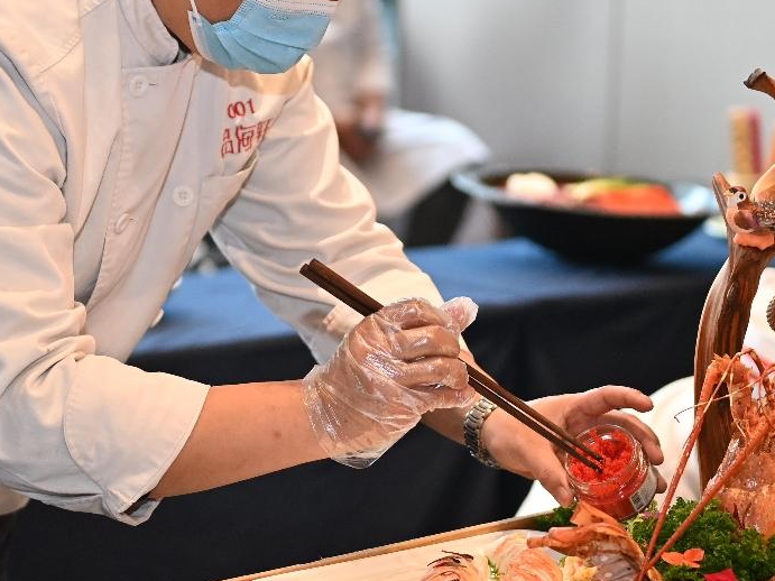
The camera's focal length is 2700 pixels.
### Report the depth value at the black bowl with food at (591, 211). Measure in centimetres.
474.3 centimetres.

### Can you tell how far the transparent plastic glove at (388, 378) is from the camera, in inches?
101.4 inches.

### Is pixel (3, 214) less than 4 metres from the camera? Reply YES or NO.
YES.

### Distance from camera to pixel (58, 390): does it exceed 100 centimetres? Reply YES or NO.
YES.

